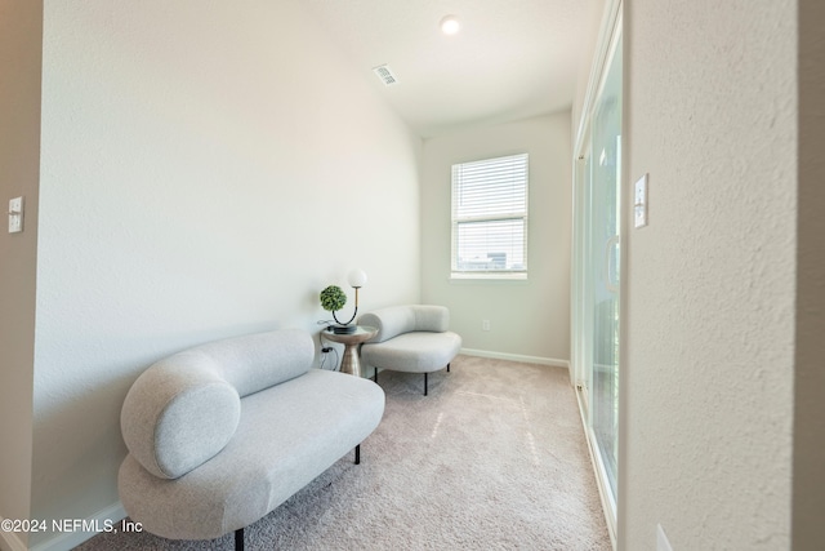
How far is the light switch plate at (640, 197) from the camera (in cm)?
81.9
